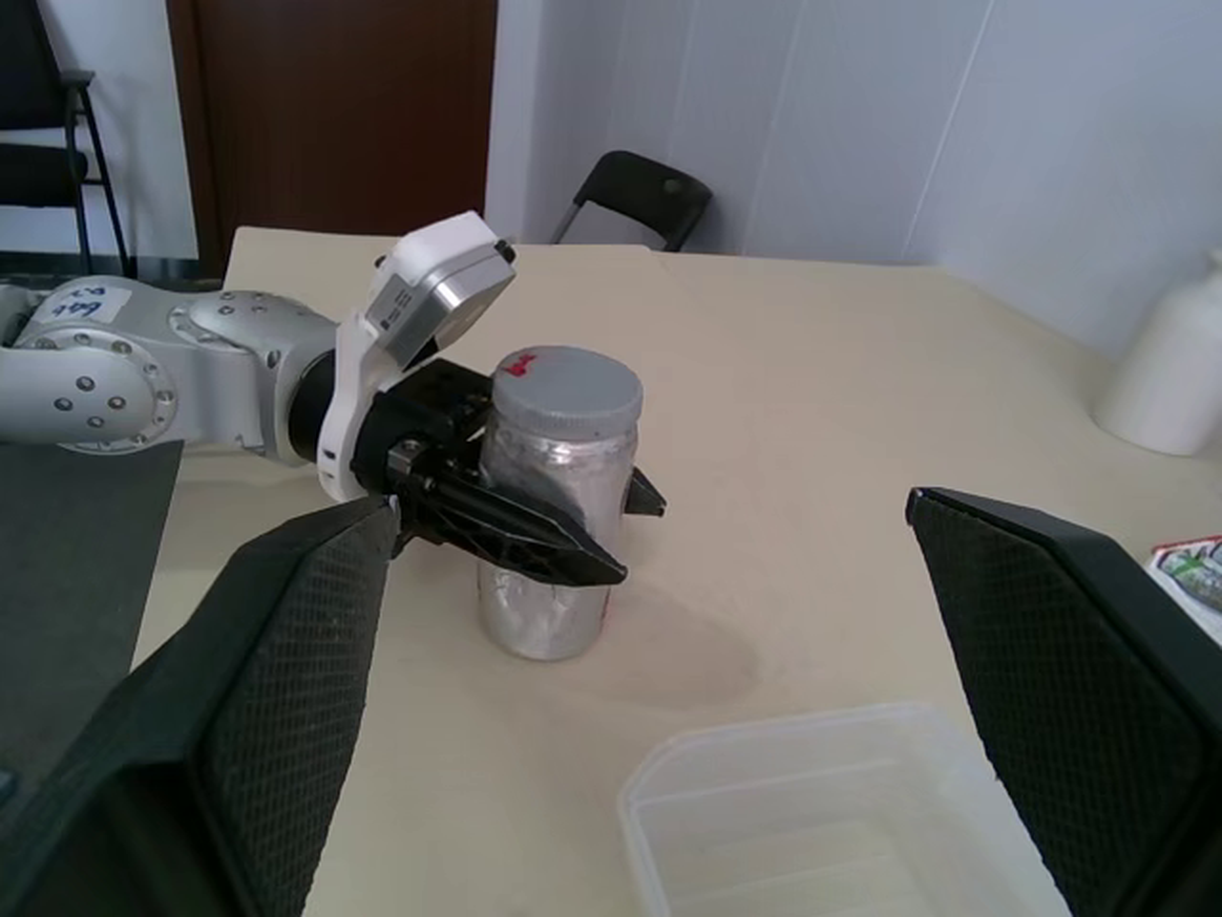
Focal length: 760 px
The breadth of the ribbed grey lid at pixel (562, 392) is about 5 cm.
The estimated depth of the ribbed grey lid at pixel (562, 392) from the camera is 24 cm.
